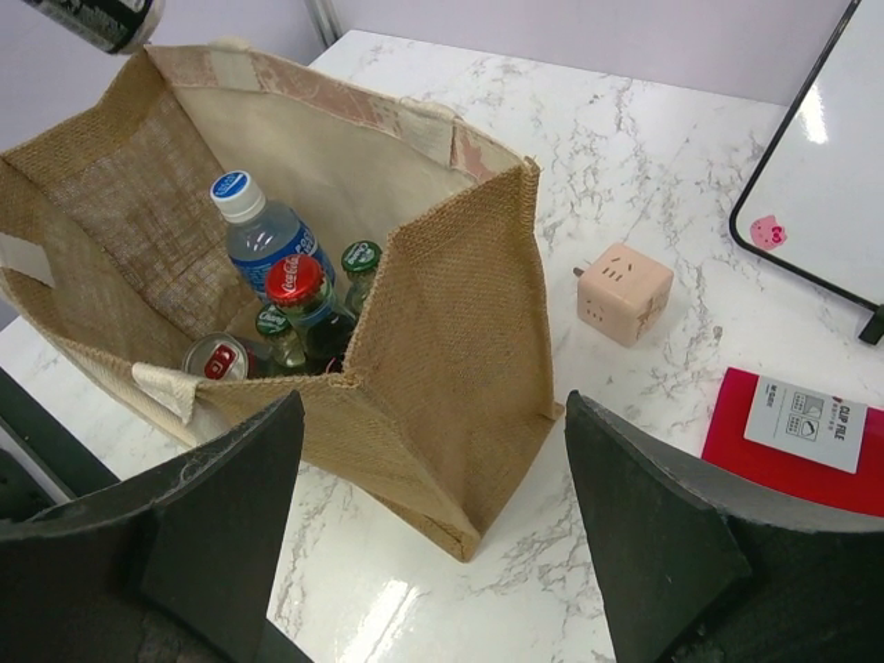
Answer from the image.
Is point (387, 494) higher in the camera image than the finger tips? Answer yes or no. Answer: no
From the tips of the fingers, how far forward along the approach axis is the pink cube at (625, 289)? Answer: 22.3 centimeters
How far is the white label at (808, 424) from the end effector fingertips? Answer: 36.1 centimeters
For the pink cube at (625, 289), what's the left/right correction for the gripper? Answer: right: 15.1 centimeters
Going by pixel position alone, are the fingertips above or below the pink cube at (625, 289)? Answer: below
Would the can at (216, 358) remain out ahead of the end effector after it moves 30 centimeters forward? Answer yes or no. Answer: no
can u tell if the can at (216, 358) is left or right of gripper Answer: left
